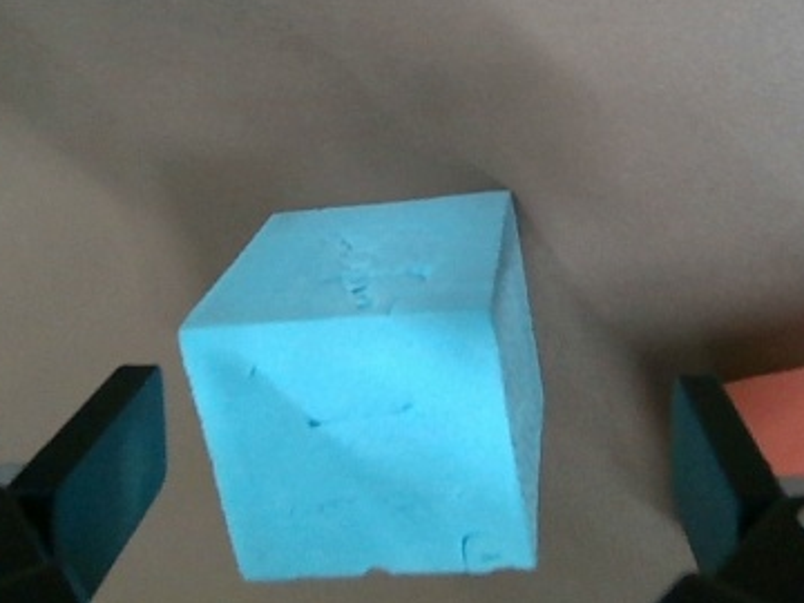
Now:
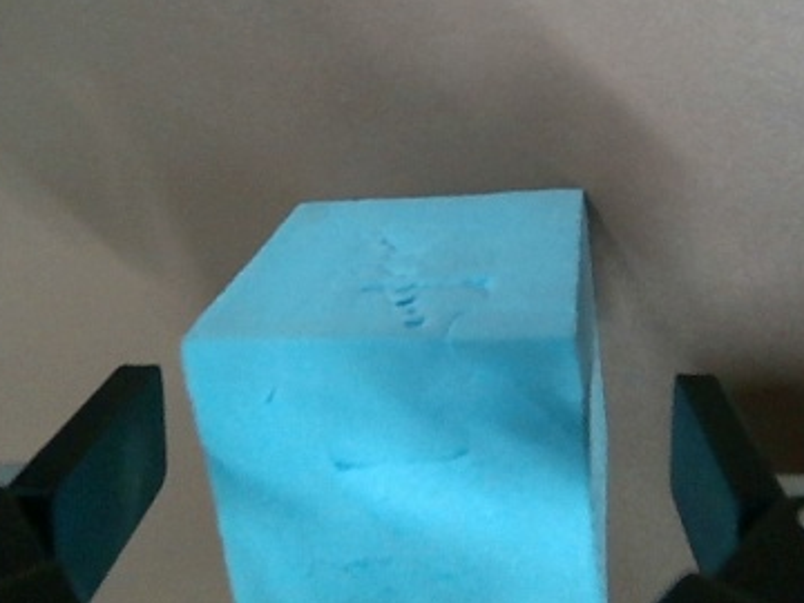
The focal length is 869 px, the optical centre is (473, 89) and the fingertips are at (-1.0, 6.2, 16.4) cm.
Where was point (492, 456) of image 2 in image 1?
[432, 408]
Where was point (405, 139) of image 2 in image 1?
[359, 155]
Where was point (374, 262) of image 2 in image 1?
[334, 259]
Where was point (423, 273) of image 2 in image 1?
[374, 266]
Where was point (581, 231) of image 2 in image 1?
[507, 225]
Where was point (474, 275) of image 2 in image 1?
[415, 266]
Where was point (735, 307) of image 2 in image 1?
[644, 282]
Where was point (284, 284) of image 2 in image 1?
[261, 280]
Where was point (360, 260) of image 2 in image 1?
[323, 257]
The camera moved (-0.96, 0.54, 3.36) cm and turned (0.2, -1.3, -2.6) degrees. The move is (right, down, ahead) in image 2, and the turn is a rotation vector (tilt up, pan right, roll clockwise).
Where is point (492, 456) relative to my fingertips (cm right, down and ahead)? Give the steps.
In image 1: (432, 408)
Lens distortion: small
With the camera's turn undone = (432, 408) rotated by (-0.2, 1.3, 2.6) degrees = (437, 409)
Parallax in x = 437 - 492 = -55 px
Pixels from centre = 437 - 473 = -36 px
Depth = (focal length * move right - pixels from centre * move ahead) / parallax = (869 * (-0.96) - (-36) * 3.36) / (-55) = (-834.24 - (-120.96)) / (-55) = -713.28 / (-55) = 13.0 cm
Right of the camera = (x - centre x) * depth / focal length = (492 - 473) * 13.0 / 869 = 0.3 cm
Down from the camera = (y - centre y) * depth / focal length = (456 - 89) * 13.0 / 869 = 5.5 cm
From the fingertips = (right, down, depth) - fingertips = (0.3, 5.5, 13.0) - (-1.0, 6.2, 16.4) = (1.3, -0.7, -3.4) cm
Between the fingers? maybe
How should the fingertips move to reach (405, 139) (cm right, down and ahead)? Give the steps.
In image 1: (359, 155)
Lens distortion: small
With the camera's turn undone = (359, 155) rotated by (-0.2, 1.3, 2.6) degrees = (376, 153)
Parallax in x = 376 - 405 = -29 px
Pixels from centre = 376 - 473 = -97 px
Depth = (focal length * move right - pixels from centre * move ahead) / parallax = (869 * (-0.96) - (-97) * 3.36) / (-29) = (-834.24 - (-325.92)) / (-29) = -508.32 / (-29) = 17.5 cm
Right of the camera = (x - centre x) * depth / focal length = (405 - 473) * 17.5 / 869 = -1.4 cm
Down from the camera = (y - centre y) * depth / focal length = (139 - 89) * 17.5 / 869 = 1.0 cm
From the fingertips = (right, down, depth) - fingertips = (-1.4, 1.0, 17.5) - (-1.0, 6.2, 16.4) = (-0.4, -5.2, 1.1) cm
Between the fingers? no
